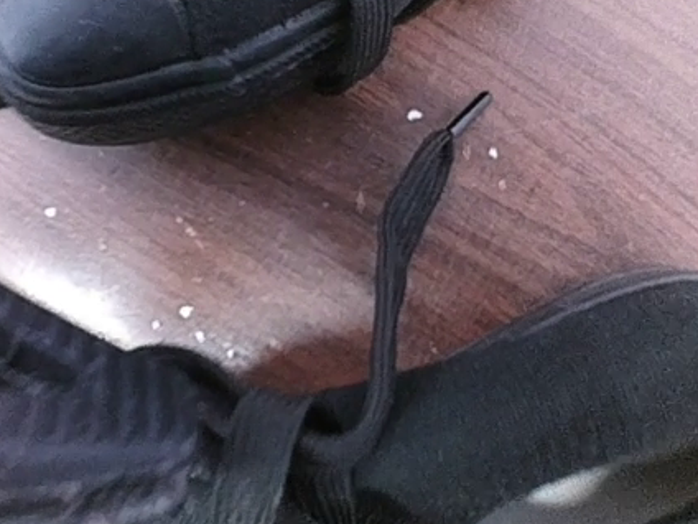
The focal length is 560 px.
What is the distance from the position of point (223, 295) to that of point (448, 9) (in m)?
0.095

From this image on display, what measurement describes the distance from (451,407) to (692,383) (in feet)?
0.136

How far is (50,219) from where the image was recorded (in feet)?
0.497

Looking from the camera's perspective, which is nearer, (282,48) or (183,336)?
(282,48)

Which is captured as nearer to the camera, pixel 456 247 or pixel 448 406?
pixel 448 406

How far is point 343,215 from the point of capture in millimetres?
139

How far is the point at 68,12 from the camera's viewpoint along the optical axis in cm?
9.9

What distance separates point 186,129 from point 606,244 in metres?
0.105

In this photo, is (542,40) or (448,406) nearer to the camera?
(448,406)

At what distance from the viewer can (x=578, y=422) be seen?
79mm

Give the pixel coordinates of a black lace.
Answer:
(392,266)

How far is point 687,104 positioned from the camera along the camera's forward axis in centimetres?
12.5

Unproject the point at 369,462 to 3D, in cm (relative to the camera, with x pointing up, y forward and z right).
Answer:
(-3.6, 9.7, 0.4)

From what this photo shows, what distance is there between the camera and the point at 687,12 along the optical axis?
12.4 cm

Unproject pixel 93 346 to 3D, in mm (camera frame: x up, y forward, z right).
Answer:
(-11, 65, -32)

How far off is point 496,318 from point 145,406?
0.094 meters

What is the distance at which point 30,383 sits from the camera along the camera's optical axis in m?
0.060

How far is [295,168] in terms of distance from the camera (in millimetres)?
140
